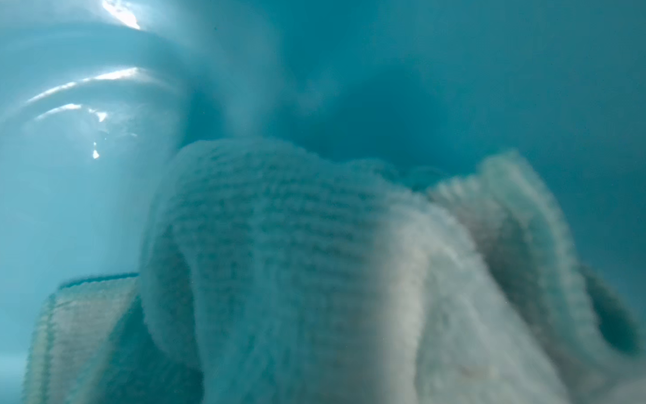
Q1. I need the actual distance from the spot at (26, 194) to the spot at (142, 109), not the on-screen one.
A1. Straight line: 1.8 in.

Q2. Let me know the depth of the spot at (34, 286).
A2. 5.0 in.

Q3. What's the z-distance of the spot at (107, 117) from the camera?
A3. Looks like 4.8 in.

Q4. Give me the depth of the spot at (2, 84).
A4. Somewhere near 4.0 in.

